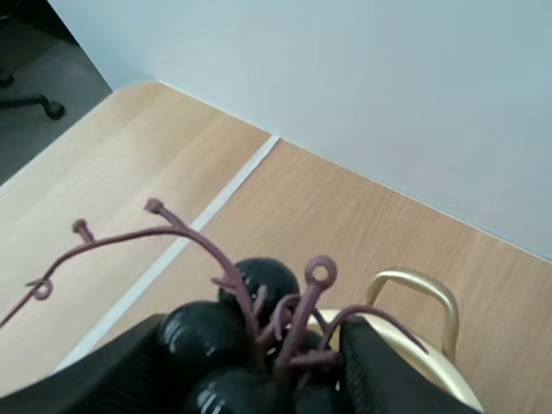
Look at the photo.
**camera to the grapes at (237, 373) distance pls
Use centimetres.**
10.1 cm

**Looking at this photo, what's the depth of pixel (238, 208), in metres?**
0.413 m

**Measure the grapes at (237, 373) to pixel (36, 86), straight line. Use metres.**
2.065 m

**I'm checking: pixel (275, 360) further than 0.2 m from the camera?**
no

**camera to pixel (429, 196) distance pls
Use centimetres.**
35.9 cm

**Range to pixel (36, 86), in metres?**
1.883 m

